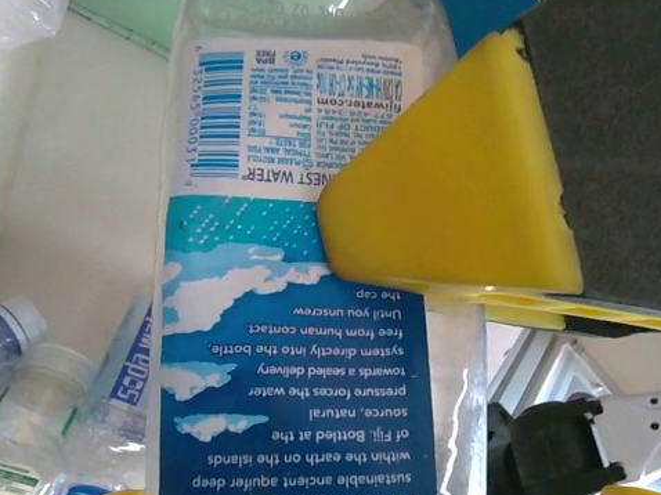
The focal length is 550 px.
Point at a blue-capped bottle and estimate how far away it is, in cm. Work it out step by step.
Location: (317, 419)
Endpoints: (154, 315), (481, 315)
Apparent size = 481 - 154 = 327 px
Real size ~ 5.2 cm
Depth = focal length * real size / apparent size = 550 * 5.2 / 327 = 8.7 cm
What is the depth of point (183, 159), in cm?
8.6
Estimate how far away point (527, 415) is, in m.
0.417
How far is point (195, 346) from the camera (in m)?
0.080
